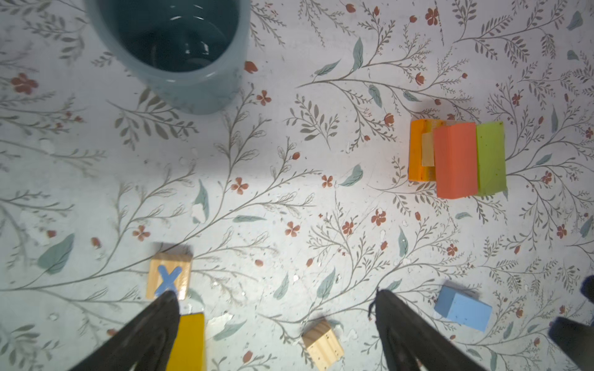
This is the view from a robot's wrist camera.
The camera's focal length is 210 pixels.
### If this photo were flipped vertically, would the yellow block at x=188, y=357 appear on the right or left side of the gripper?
left

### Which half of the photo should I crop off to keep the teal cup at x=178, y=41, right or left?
right

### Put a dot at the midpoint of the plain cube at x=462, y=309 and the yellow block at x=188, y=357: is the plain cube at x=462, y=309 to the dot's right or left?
right

